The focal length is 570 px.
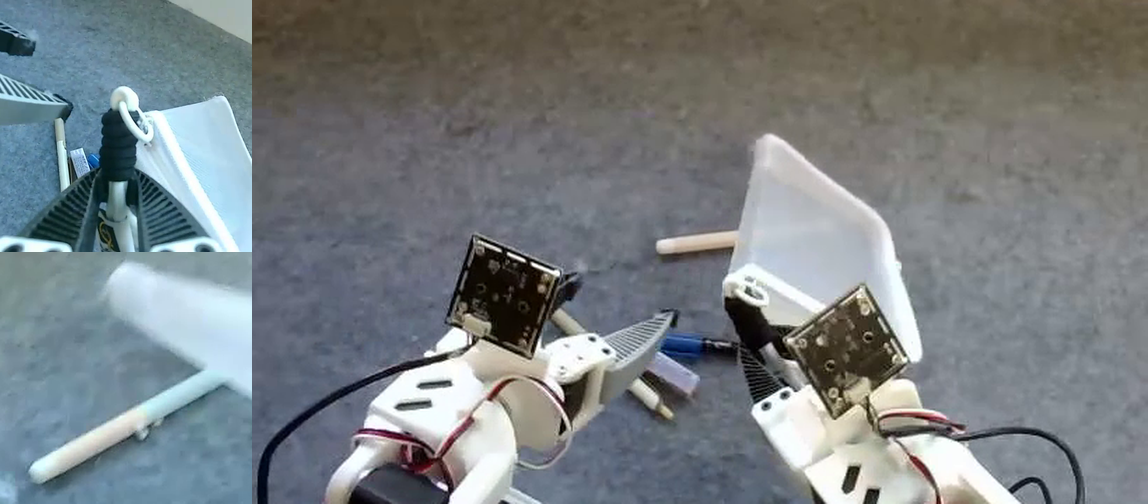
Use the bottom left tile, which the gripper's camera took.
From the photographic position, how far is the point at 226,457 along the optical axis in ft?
1.046

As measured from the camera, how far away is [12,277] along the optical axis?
401 millimetres

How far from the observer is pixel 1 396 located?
0.336 m

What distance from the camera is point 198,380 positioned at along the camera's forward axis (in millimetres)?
349

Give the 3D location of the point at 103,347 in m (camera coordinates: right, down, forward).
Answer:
(-0.014, -0.019, 0.363)

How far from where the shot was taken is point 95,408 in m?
0.333

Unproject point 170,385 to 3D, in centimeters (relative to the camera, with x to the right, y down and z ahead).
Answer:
(2.6, 0.5, 34.8)

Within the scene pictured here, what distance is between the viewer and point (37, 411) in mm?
330

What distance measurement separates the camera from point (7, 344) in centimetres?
36.3

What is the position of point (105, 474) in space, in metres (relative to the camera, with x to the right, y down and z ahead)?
(-0.010, 0.051, 0.304)

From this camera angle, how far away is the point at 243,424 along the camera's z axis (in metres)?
0.334

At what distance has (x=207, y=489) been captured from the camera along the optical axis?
1.001 ft
